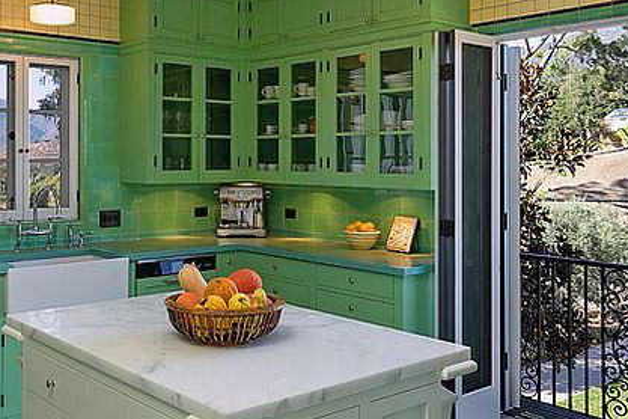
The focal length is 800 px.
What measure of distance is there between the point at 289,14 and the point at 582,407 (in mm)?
2977

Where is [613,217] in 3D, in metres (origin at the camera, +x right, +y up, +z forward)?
(1.98, -0.08, 5.69)

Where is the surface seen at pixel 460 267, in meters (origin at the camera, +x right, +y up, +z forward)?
(0.75, -0.32, 4.30)

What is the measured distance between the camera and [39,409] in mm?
2439

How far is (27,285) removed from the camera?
3934mm

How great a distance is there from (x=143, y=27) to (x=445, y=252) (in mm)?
2249

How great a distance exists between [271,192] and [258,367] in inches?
144

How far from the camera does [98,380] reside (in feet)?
6.95

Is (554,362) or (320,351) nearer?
(320,351)

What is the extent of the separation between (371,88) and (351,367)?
277cm

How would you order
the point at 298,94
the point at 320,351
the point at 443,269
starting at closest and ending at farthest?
1. the point at 320,351
2. the point at 443,269
3. the point at 298,94

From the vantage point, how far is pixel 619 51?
5.65 metres

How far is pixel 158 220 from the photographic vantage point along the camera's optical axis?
5324 millimetres

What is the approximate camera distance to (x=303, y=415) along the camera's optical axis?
1.84m

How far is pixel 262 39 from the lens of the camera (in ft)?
17.4

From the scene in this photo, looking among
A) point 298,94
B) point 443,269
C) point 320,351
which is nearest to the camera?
point 320,351

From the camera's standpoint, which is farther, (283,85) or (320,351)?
(283,85)

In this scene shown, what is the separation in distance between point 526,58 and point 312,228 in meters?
1.80

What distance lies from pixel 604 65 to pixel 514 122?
136cm

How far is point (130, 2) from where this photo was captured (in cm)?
503

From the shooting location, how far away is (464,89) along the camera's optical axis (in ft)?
14.4

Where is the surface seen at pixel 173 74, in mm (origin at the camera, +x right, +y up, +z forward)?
(-885, 824, 5075)

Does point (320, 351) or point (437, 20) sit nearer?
point (320, 351)
